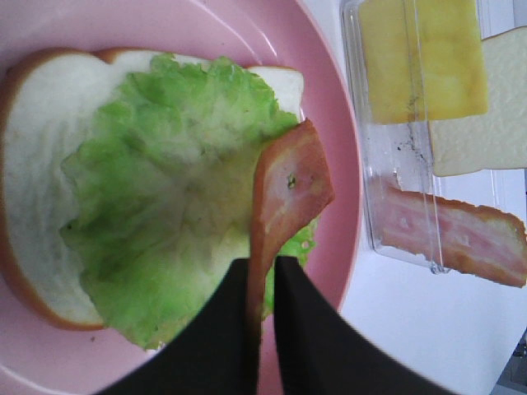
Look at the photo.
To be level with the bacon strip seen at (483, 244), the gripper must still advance 3.9 inches.
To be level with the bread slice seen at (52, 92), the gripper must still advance 1.1 inches.
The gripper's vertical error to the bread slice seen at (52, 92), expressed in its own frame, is 2.1 inches up.
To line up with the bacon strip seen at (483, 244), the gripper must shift right.
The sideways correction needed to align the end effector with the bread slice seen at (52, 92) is 2.5 inches to the left.
